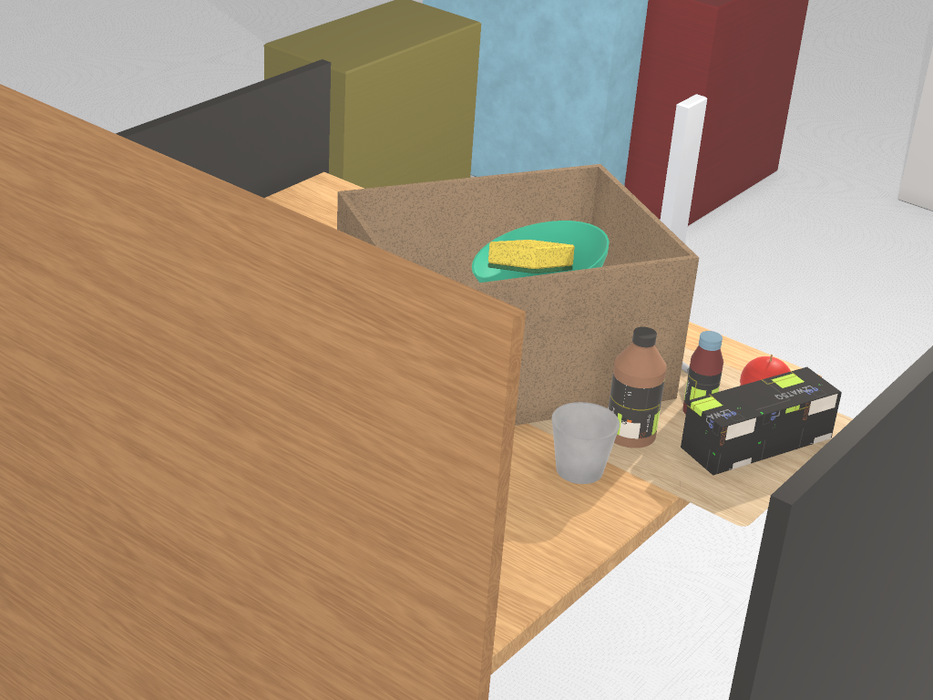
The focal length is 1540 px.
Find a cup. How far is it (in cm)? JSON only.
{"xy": [583, 440], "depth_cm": 189.5}
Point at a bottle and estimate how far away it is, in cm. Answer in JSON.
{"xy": [638, 390], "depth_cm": 197.3}
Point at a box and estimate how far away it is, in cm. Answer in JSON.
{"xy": [760, 420], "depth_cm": 197.1}
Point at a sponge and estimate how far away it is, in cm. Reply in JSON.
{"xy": [530, 256], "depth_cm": 205.9}
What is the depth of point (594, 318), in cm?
200.3
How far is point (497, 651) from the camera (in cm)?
167.2
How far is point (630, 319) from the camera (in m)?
2.026
